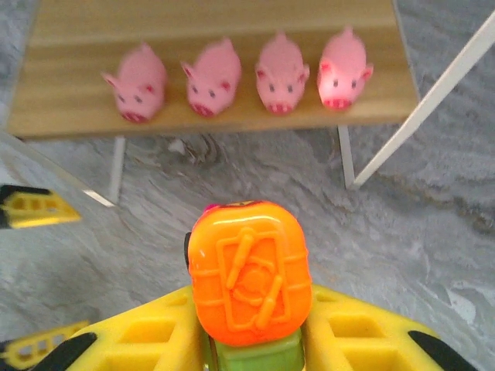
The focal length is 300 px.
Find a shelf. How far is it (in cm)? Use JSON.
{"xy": [217, 22], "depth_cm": 23.6}
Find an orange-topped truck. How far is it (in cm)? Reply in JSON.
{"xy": [252, 281], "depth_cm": 6.5}
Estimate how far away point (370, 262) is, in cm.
32.7
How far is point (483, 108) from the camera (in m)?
0.382
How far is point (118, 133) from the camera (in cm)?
21.2
